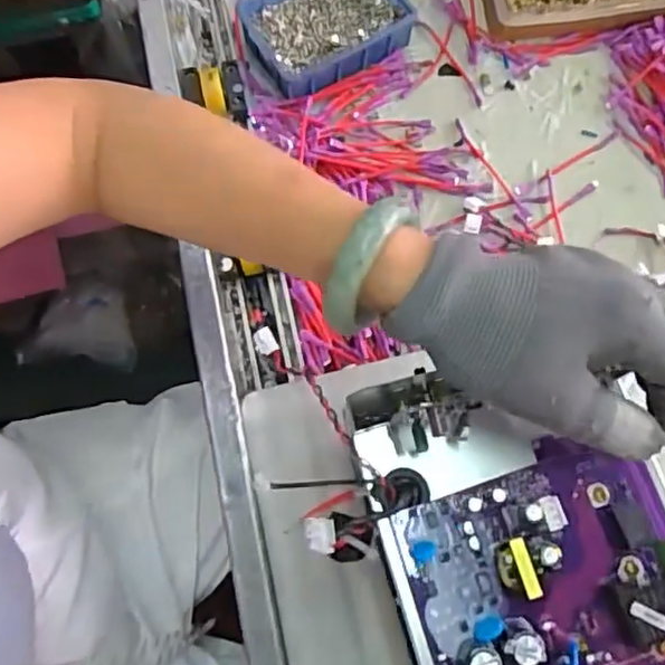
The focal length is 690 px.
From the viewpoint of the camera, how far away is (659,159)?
0.631 meters

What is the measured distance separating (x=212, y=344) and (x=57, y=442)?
19.4cm

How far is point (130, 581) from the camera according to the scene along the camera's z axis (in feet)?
1.836

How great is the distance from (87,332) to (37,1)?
75.6 cm

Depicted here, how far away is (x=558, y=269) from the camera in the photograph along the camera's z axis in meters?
0.294

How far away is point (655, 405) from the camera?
0.308 m

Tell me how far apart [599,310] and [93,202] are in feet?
0.869

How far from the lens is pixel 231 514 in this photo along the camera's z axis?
492 mm

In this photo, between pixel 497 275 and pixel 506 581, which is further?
pixel 506 581

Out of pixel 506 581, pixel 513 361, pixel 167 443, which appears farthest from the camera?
pixel 167 443

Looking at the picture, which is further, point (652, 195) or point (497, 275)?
point (652, 195)

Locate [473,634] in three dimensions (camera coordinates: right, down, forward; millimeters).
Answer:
(66, 139, 337)

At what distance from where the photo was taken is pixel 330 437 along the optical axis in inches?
19.42

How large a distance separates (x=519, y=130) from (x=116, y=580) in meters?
0.522

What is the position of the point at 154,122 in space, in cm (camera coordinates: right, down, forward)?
(-9.0, -10.7, 34.8)

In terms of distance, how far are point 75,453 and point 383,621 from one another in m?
0.291

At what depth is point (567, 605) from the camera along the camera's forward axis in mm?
340

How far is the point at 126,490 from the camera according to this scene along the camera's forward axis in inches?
23.25

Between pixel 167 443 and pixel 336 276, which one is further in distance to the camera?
pixel 167 443

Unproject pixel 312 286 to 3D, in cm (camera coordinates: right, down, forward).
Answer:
(-1.6, -4.0, 57.8)

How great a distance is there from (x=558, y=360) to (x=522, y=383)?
0.059 ft

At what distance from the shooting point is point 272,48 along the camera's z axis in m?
0.623

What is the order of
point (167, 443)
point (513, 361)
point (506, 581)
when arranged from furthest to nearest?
point (167, 443)
point (506, 581)
point (513, 361)
